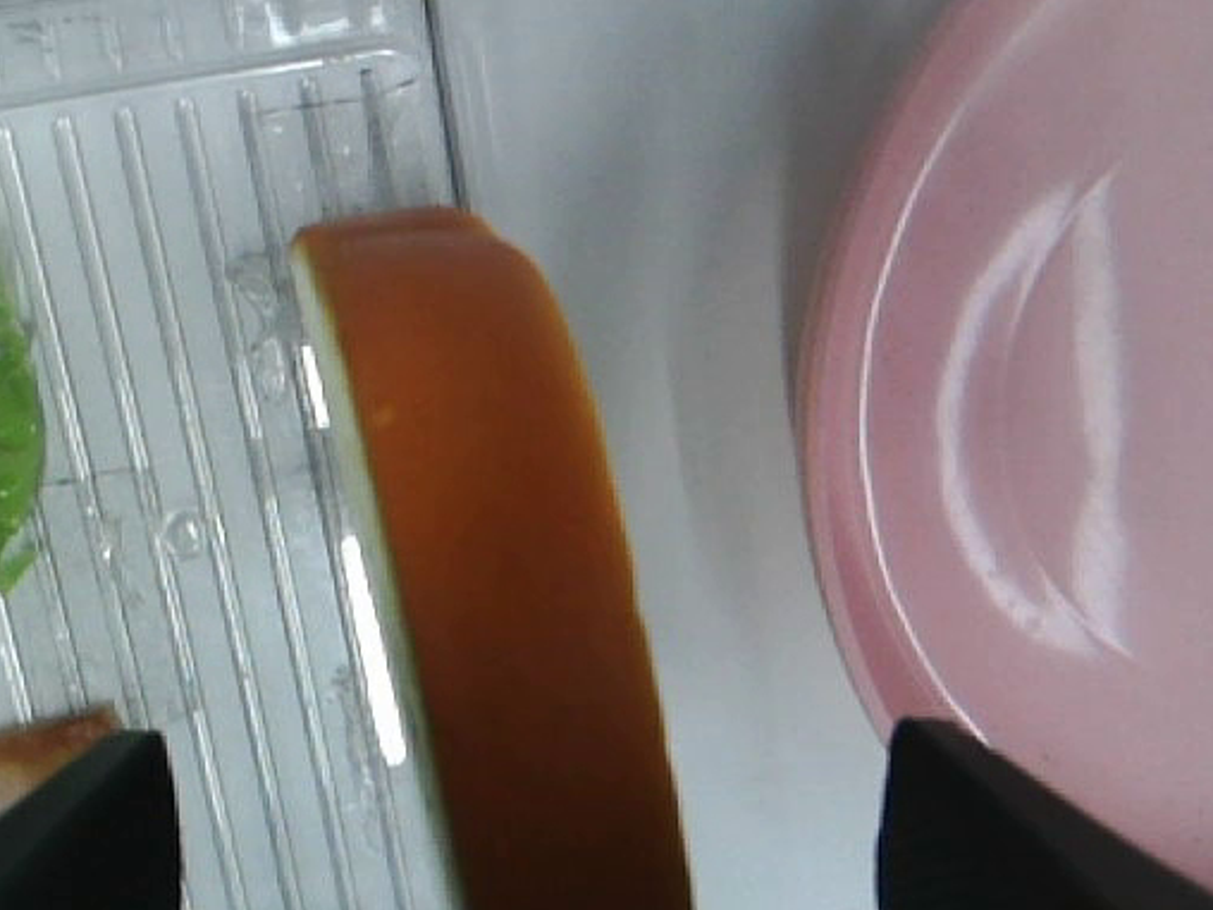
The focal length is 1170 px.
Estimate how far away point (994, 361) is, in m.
0.214
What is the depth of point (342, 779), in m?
0.234
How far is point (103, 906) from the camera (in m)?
0.101
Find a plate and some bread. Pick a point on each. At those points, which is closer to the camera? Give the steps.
Plate: pixel (1047, 390), depth: about 21.5 cm
Bread: pixel (447, 359), depth: about 9.2 cm
Comparison: 9.2 < 21.5
Closer: bread
